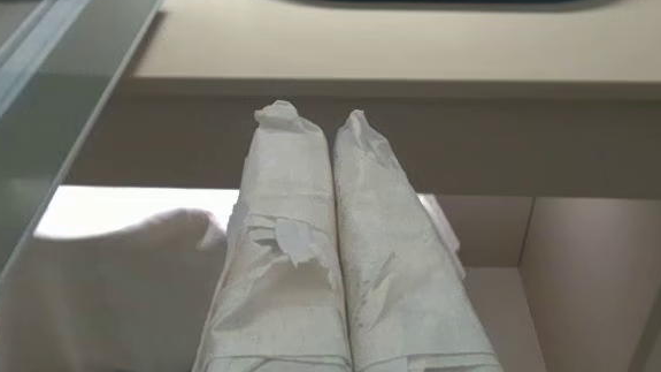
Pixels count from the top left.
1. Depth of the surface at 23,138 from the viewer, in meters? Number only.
0.336
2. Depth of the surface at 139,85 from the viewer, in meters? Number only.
0.522
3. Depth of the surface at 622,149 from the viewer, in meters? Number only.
0.563
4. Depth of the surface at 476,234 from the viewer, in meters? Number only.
1.093
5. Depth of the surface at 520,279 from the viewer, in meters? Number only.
1.085
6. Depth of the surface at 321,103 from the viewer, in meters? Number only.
0.528
